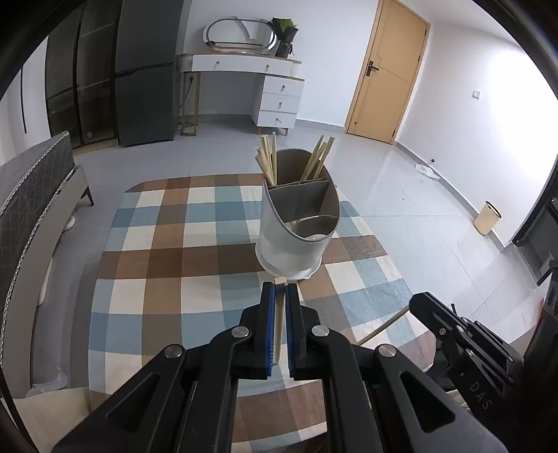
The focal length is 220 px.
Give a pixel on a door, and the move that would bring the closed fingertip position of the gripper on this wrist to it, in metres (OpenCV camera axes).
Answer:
[387,73], offset (1.332, -2.038, 1.657)

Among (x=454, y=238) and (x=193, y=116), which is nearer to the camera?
(x=454, y=238)

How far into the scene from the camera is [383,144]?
98.31 inches

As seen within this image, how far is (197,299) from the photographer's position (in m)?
0.296

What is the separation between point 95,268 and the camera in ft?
2.002

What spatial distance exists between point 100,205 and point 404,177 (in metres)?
2.382

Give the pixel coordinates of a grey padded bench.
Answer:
(31, 195)

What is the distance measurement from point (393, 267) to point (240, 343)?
429 millimetres

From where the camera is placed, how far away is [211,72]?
1501mm

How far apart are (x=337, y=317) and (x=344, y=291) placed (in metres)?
0.053

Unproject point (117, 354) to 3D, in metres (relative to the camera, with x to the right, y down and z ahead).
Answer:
(-0.222, 0.162, 0.202)

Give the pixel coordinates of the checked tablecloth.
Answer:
(174,251)

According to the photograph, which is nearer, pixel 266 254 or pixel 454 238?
pixel 266 254

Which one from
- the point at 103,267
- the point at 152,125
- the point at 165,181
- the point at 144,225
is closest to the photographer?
the point at 103,267

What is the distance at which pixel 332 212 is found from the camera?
0.316 meters

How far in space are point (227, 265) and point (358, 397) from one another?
0.325 metres

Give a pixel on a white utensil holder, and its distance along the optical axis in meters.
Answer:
(296, 226), 0.281 meters

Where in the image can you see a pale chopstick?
(279, 323)

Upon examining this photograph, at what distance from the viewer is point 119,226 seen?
356 millimetres

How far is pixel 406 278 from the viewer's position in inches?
34.04

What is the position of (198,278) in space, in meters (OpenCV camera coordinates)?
(-0.125, 0.065, 0.320)

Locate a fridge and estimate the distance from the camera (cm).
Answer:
(146, 76), 97.4 cm

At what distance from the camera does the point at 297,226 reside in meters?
0.283
